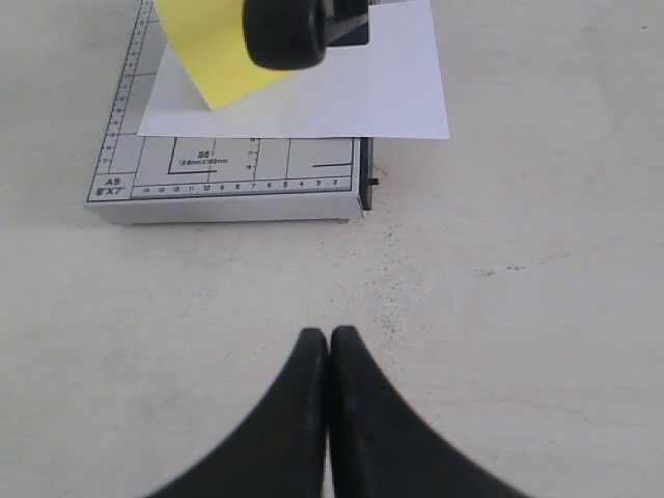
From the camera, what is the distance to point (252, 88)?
1.085 ft

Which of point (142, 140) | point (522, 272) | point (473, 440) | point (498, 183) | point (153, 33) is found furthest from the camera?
point (153, 33)

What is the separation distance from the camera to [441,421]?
10.43 inches

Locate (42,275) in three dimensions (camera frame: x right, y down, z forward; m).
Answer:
(-0.198, 0.033, 0.353)

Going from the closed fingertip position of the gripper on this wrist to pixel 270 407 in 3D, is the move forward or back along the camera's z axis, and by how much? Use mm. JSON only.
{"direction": "back", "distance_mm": 38}

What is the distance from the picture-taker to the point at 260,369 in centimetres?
29.5

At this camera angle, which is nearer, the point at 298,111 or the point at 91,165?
the point at 298,111

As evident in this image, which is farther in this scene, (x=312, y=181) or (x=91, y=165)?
(x=91, y=165)

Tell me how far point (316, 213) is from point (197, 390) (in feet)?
0.409

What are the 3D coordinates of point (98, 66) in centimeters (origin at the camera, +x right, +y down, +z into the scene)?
(-19.4, -13.4, 43.0)

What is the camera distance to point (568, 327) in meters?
0.272

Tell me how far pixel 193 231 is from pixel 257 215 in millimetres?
53

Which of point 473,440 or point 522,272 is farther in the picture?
point 522,272

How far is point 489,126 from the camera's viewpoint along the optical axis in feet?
1.087

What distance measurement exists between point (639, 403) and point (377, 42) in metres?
0.251

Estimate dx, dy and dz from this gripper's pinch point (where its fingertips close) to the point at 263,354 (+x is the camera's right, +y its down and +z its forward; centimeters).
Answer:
(-3.9, 4.2, 17.8)

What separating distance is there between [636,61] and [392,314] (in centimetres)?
22.6

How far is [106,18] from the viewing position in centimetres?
45.4

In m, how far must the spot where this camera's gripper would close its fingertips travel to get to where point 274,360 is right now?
0.184

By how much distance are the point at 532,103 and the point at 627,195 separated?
0.270ft

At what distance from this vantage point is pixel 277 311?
12.11 inches

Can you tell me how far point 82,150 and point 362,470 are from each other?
1.288ft

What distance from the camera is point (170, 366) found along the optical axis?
12.08 inches

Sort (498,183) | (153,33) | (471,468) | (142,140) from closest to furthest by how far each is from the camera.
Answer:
(471,468) → (498,183) → (142,140) → (153,33)

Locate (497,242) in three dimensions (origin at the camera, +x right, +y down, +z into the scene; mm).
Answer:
(97, 9, 298)

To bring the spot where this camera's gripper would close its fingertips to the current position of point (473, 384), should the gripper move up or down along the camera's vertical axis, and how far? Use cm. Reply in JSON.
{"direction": "down", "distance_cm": 5.0}

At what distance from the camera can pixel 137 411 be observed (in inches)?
11.79
